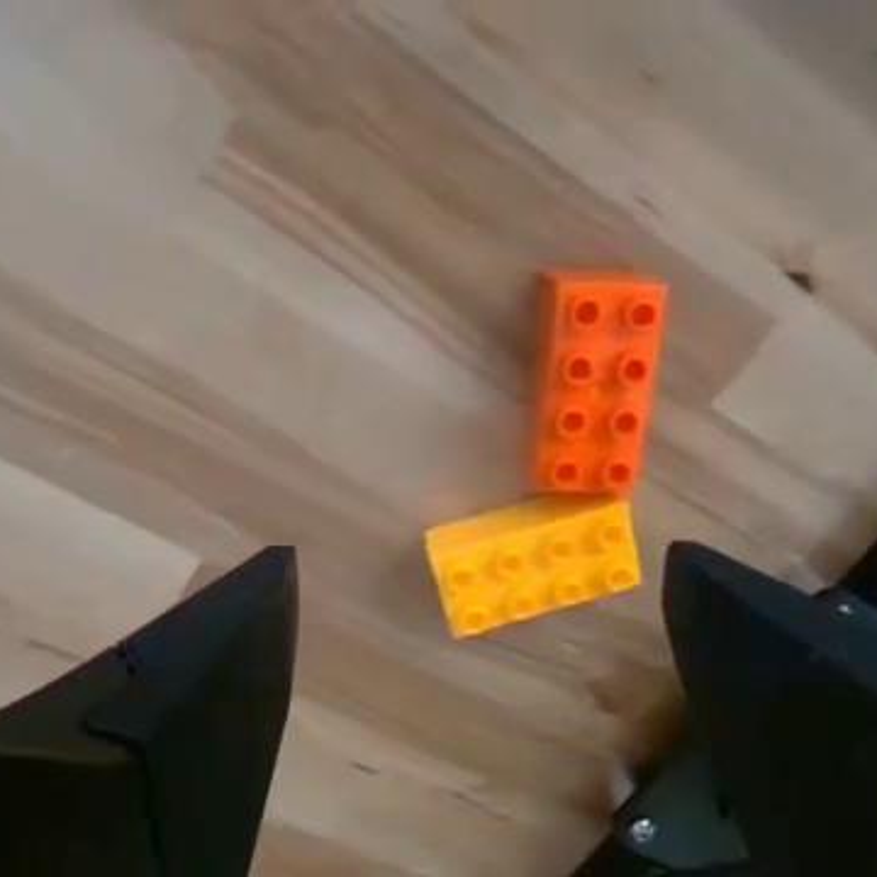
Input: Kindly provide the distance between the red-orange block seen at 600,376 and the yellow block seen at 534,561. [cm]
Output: 6 cm.
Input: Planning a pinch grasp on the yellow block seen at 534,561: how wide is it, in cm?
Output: 4 cm.
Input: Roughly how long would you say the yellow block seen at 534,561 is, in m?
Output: 0.06 m.
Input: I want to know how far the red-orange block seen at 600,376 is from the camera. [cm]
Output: 23 cm.
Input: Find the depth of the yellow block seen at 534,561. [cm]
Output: 25 cm.
